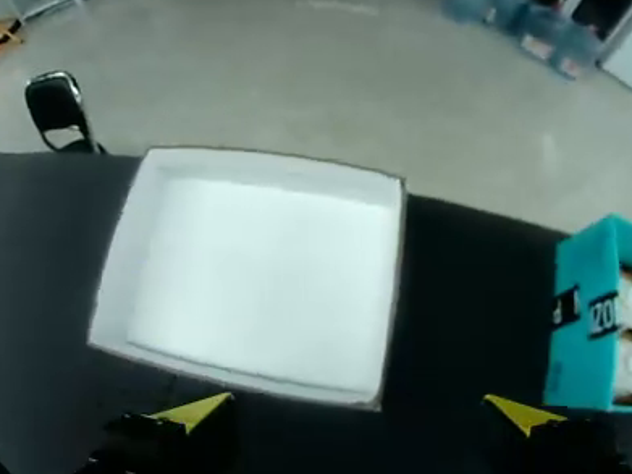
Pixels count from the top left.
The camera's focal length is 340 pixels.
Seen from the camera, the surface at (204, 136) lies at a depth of one hundred fifty-one centimetres.
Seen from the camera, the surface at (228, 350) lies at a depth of forty-five centimetres.
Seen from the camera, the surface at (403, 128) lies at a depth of one hundred fifty-one centimetres.
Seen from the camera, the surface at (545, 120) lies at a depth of one hundred fifty-seven centimetres.
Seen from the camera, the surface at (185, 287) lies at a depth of forty-eight centimetres.
